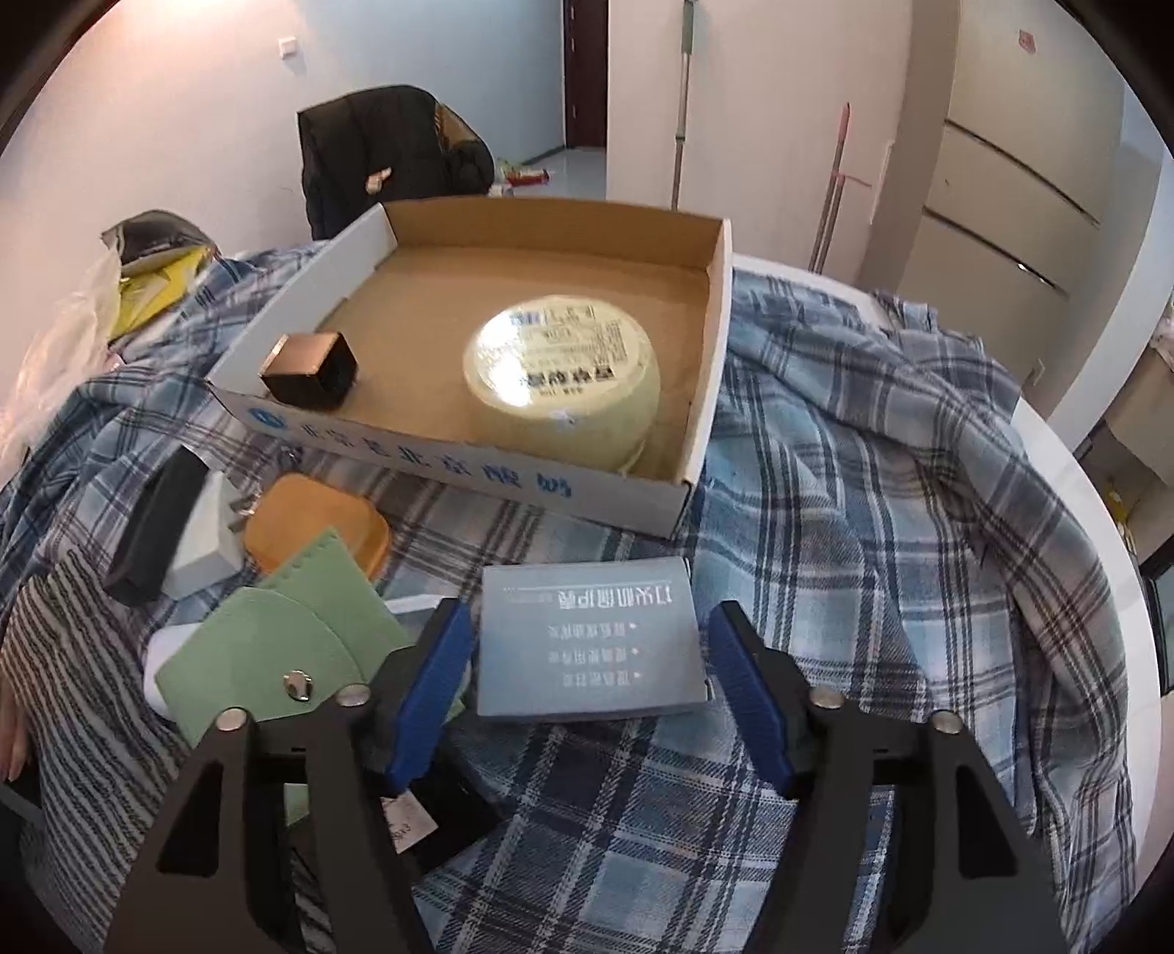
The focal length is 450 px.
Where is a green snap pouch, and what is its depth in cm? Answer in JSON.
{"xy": [287, 646], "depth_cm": 10.7}
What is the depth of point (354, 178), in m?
1.012
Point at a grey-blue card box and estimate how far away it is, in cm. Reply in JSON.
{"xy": [587, 637], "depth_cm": 12.0}
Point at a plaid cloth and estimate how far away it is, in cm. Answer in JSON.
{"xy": [880, 514], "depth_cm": 16.6}
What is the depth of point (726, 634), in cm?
9.4
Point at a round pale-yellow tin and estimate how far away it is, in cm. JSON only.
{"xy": [560, 382], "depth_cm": 13.9}
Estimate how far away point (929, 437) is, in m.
0.161
